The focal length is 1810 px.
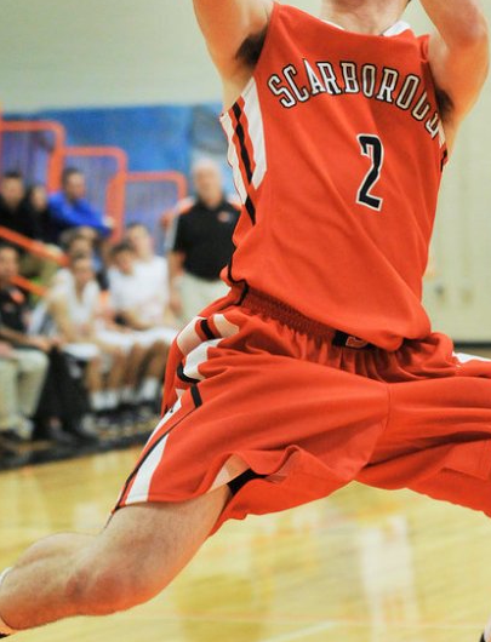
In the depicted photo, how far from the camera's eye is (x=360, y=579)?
713 centimetres

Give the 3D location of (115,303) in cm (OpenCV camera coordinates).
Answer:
(-90, -12, 1261)

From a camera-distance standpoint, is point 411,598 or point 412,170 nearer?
point 412,170

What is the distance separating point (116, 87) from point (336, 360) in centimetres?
1588

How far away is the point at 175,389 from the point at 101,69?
1585 centimetres

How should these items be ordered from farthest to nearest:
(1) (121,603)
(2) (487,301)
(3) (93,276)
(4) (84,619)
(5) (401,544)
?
1. (2) (487,301)
2. (3) (93,276)
3. (5) (401,544)
4. (4) (84,619)
5. (1) (121,603)

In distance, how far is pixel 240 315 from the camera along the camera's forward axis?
11.0ft

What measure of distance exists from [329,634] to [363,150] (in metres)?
3.03

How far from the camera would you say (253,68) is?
3413 millimetres

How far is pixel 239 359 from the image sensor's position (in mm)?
3298

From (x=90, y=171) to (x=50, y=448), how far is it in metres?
7.34

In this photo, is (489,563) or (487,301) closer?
(489,563)

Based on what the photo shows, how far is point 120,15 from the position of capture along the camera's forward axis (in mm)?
18953

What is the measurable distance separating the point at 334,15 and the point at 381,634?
3.00 metres

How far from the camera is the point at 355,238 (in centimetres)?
332

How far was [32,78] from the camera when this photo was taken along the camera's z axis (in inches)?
756

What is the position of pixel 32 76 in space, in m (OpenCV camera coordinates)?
(-2.28, -2.61, 19.19)

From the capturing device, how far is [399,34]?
138 inches

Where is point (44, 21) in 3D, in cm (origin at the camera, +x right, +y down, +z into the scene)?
(-215, -320, 1916)

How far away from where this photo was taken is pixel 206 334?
341 cm

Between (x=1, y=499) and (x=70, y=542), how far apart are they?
6.12 meters

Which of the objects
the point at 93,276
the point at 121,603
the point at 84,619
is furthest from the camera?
the point at 93,276

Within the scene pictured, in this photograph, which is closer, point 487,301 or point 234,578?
point 234,578
